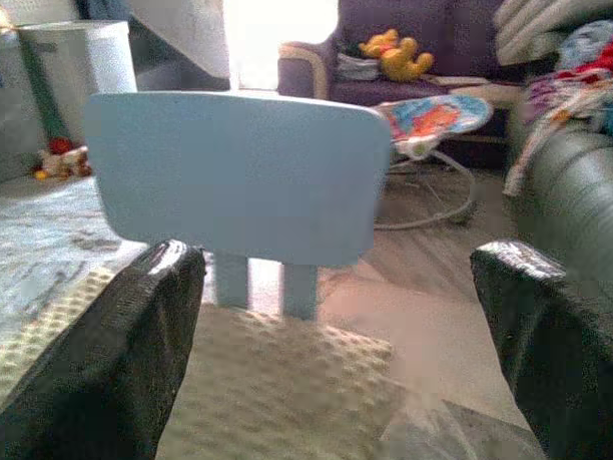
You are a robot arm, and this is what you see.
Query: What depth would a depth sensor at the camera report for the pillow at column 278, row 394? Tell me briefly.
Result: Maybe 39.6 centimeters.
Query: What depth would a depth sensor at the camera report for the spot at pixel column 356, row 339? Tell me briefly.
Result: Maybe 47.6 centimeters.
Query: What depth would a depth sensor at the camera report for the spot at pixel column 45, row 360? Tell me briefly.
Result: Maybe 6.4 centimeters.
Query: What depth would a depth sensor at the camera report for the spot at pixel column 339, row 456? Tell me briefly.
Result: Maybe 35.5 centimeters.
Query: What depth would a depth sensor at the camera report for the spot at pixel column 182, row 313? Tell me briefly.
Result: Maybe 8.5 centimeters.
